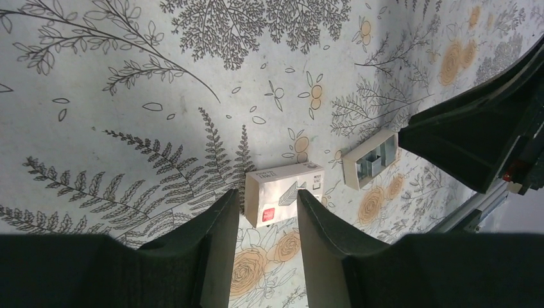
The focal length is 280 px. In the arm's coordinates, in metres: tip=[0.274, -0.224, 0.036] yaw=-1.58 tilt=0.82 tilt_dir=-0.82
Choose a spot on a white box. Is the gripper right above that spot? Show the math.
White box: at (274, 184)
Spot straight below the gripper: (254, 182)
Error right in the picture ≈ 0.012 m
Error up in the picture ≈ -0.003 m
Picture right, in the arm's axes = (cos(yaw), sin(yaw)) = (cos(-1.58), sin(-1.58)) = (-0.009, -1.000)
Picture up, in the arm's axes = (-sin(yaw), cos(yaw)) = (1.000, -0.009)
Move = error right × picture right + error up × picture up = 0.012 × (-0.009, -1.000) + (-0.003) × (1.000, -0.009) = (-0.003, -0.012) m
Target = tip + move = (0.274, -0.224) + (-0.003, -0.012) = (0.271, -0.236) m
Distance to move = √((-0.003)² + (-0.012)²) = 0.012 m
Lined up (within 0.02 m)? 0.012 < 0.02, so yes
